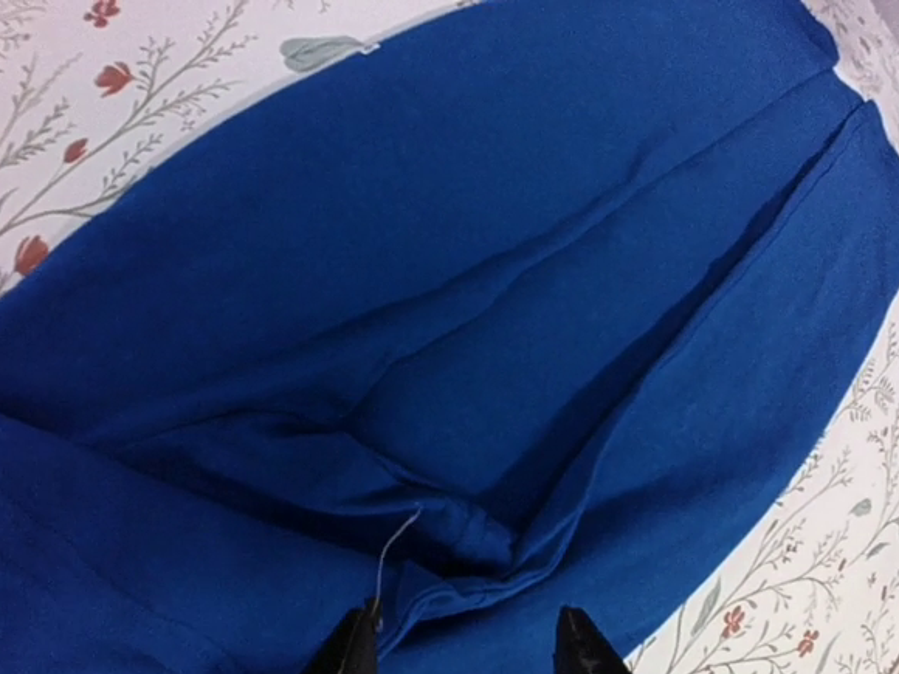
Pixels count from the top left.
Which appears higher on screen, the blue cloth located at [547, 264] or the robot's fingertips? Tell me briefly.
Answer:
In the shot, the blue cloth located at [547, 264] appears higher than the robot's fingertips.
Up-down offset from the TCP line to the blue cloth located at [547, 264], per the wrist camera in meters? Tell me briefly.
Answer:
0.040 meters up relative to the gripper axis.
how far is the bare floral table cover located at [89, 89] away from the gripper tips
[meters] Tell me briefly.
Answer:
Looks like 0.219 meters.
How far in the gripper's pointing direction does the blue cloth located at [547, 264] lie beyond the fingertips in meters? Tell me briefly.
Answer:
0.122 meters.
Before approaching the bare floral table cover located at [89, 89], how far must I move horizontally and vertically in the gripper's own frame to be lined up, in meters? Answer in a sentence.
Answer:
It's 0.144 meters left and 0.119 meters up in the gripper's frame.
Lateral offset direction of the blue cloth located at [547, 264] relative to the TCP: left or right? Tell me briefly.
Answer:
Confirmed: right.
